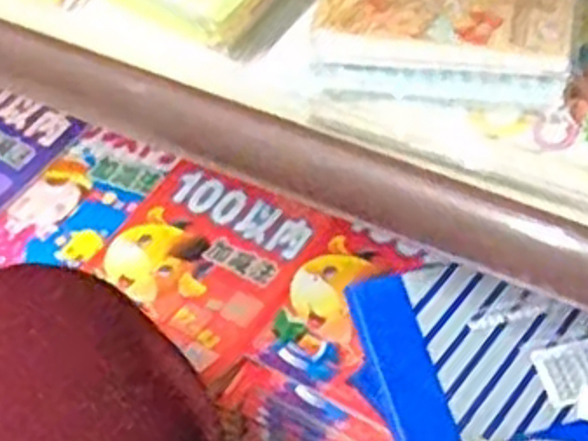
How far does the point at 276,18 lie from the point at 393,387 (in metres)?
0.194

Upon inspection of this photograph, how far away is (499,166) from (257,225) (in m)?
0.317

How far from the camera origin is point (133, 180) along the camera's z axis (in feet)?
2.582

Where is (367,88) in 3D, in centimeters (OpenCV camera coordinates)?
(3.3, -6.0, 45.3)

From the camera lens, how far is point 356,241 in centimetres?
69.7

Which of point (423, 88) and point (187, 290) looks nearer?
point (423, 88)

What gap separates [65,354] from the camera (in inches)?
19.28

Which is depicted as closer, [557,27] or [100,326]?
[557,27]

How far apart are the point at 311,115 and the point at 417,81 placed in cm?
5.3

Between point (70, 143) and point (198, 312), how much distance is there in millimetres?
209

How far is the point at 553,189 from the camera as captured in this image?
42.1 cm

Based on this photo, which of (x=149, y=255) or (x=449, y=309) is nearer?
(x=449, y=309)

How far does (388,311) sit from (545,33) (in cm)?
14.8

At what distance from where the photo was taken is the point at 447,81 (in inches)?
17.31

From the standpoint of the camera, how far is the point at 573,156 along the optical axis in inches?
16.60

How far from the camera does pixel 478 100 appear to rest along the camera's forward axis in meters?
0.436

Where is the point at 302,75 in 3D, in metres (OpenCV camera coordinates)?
(0.004, -0.066, 0.461)

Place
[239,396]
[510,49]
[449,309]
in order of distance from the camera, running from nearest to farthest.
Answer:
[510,49], [449,309], [239,396]

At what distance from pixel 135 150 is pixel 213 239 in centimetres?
12.0

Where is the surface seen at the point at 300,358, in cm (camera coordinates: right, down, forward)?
(0.5, 8.8, 65.0)

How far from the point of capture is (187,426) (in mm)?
508

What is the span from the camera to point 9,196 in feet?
2.605

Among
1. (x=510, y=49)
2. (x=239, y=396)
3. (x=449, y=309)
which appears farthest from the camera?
(x=239, y=396)
